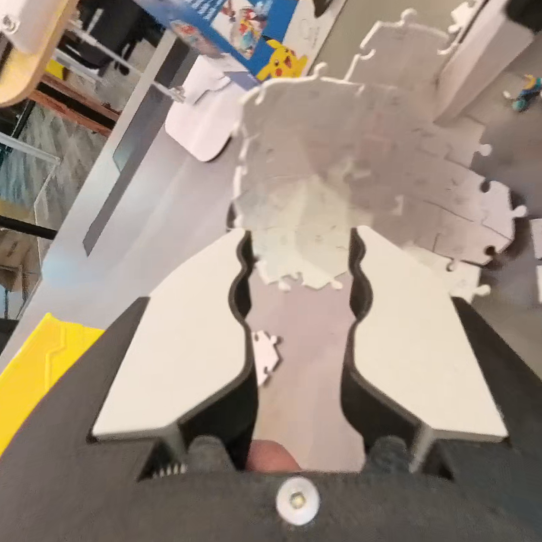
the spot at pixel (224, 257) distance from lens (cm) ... 11
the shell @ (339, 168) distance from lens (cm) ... 17
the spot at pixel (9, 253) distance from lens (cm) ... 360
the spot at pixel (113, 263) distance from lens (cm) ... 48
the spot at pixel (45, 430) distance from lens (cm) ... 7
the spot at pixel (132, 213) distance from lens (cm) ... 48
